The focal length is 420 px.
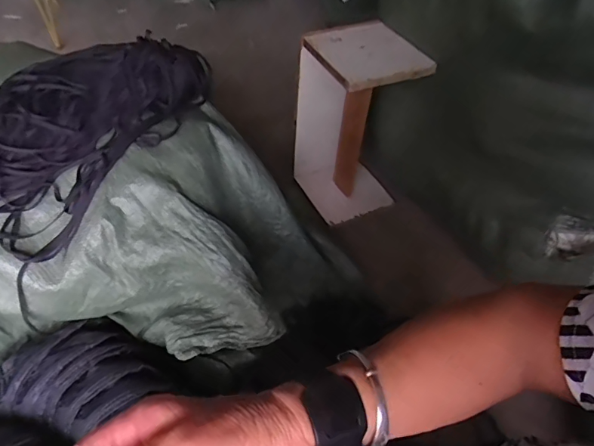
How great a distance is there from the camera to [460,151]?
96.1 centimetres

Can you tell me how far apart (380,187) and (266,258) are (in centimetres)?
50.2

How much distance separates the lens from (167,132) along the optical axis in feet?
2.392

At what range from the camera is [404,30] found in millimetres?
947

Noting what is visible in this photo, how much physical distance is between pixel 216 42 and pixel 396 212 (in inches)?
50.55

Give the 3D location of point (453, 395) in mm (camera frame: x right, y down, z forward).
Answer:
(107, 118, 287)

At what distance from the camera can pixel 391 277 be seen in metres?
1.168

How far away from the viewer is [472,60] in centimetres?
83.0

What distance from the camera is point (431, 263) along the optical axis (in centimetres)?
115.5

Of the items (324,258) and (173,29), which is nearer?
(324,258)

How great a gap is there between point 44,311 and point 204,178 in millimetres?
330

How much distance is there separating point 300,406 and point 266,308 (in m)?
0.458

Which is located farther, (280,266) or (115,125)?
(280,266)

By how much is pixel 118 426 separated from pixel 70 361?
52.7 centimetres

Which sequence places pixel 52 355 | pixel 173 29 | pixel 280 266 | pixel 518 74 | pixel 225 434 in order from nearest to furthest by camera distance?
pixel 225 434 < pixel 52 355 < pixel 518 74 < pixel 280 266 < pixel 173 29

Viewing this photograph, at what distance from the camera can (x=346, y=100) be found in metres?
0.985

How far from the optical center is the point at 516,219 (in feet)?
3.147

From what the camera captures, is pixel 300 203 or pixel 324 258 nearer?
pixel 324 258

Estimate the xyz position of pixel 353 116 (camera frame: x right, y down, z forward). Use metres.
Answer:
(0.137, -0.256, 1.026)

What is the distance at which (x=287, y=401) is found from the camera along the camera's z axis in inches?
9.88

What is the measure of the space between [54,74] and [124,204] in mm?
256

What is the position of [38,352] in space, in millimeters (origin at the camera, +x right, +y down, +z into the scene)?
(-428, 214, 699)

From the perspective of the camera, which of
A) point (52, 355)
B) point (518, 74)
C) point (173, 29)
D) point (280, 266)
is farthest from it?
point (173, 29)
